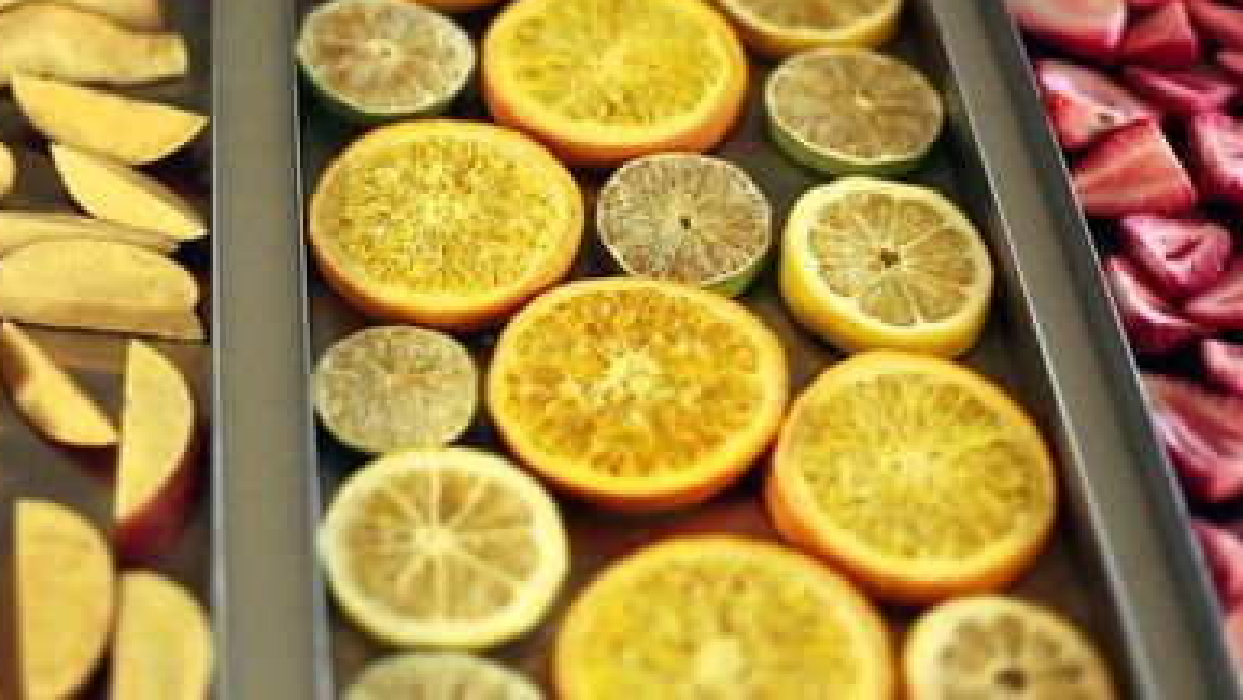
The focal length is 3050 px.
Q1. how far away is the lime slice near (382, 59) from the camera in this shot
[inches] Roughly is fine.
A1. ~32 in

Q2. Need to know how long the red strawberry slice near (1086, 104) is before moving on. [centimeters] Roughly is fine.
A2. ~3 cm

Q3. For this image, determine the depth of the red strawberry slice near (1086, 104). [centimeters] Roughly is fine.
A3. ~81 cm

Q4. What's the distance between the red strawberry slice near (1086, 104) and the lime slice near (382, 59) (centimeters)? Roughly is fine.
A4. ~19 cm

